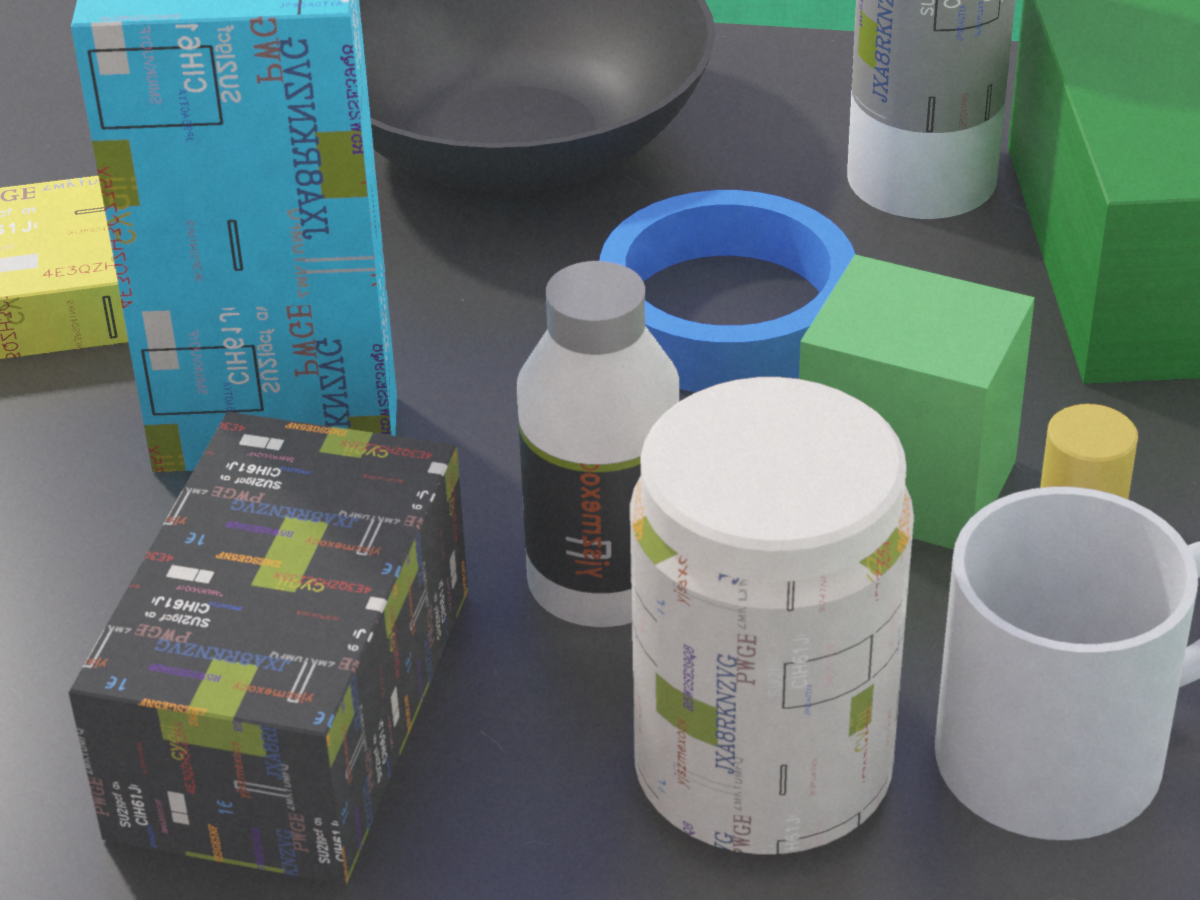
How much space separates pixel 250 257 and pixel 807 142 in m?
0.296

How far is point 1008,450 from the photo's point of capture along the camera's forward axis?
84.2 centimetres

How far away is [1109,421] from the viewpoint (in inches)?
29.94

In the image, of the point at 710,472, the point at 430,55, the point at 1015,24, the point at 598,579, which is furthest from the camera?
the point at 1015,24

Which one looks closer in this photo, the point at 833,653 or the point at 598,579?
the point at 833,653

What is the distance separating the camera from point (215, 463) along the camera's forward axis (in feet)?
2.523

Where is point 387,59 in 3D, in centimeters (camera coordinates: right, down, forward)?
(-8.9, -16.3, 103.4)

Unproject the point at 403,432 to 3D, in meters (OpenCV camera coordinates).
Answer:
(-0.070, -0.006, 0.879)

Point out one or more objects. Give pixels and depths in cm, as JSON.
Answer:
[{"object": "block", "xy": [929, 379], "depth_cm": 78.6}]

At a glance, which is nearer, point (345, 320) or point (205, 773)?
point (205, 773)

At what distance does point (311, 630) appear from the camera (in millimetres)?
712

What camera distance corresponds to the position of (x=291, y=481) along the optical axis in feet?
2.499

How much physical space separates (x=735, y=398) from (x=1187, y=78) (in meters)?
0.297

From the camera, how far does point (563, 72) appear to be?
1049 mm

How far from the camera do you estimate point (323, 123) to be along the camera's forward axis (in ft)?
2.540

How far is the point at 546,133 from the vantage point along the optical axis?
1.017 m

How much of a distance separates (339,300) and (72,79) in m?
0.304

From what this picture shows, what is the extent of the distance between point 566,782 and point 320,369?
0.176 metres
